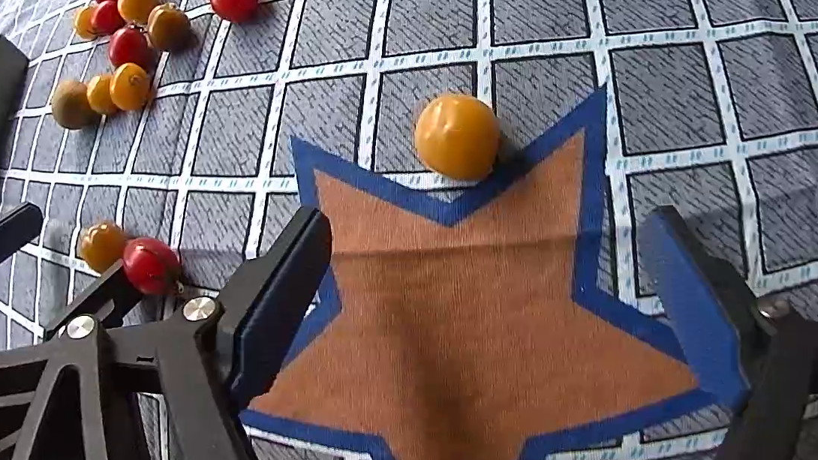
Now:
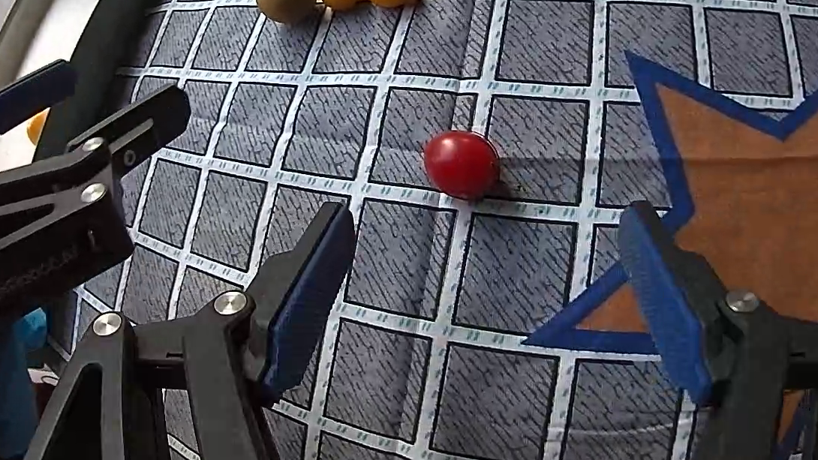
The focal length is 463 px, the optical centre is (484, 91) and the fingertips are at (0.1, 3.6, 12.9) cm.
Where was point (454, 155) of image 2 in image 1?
[137, 253]
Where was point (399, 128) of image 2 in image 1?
[131, 223]
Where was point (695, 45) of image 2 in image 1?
[361, 120]
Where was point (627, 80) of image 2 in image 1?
[289, 168]
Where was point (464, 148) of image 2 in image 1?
[143, 247]
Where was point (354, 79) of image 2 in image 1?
[110, 180]
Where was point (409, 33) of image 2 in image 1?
[143, 134]
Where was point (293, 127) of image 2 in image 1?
[80, 221]
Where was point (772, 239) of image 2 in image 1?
[432, 344]
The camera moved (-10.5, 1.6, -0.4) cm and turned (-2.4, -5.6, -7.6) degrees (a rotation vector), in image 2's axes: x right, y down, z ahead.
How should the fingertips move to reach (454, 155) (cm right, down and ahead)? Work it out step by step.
Match in image 1: (137, 253)
Lens distortion: too large to triangulate
Depth by eye ≈ 13.6 cm
Right of the camera = (x − centre x) × depth ÷ focal length = (454 − 484) × 13.6 ÷ 463 = -0.9 cm
Down from the camera = (y − centre y) × depth ÷ focal length = (155 − 91) × 13.6 ÷ 463 = 1.9 cm
Offset = (right, down, depth) − fingertips = (-0.9, 1.9, 13.6) − (0.1, 3.6, 12.9) = (-1.0, -1.7, 0.7) cm
Is that point where the fingertips would close? maybe
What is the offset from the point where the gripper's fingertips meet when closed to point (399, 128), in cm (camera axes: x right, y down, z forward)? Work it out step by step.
Match in image 1: (131, 223)
Lens distortion: too large to triangulate
Depth by eye ≈ 16.2 cm
Right of the camera = (x − centre x) × depth ÷ focal length = (399 − 484) × 16.2 ÷ 463 = -3.0 cm
Down from the camera = (y − centre y) × depth ÷ focal length = (128 − 91) × 16.2 ÷ 463 = 1.3 cm
Offset = (right, down, depth) − fingertips = (-3.0, 1.3, 16.2) − (0.1, 3.6, 12.9) = (-3.1, -2.3, 3.3) cm
Is that point where the fingertips would close? no
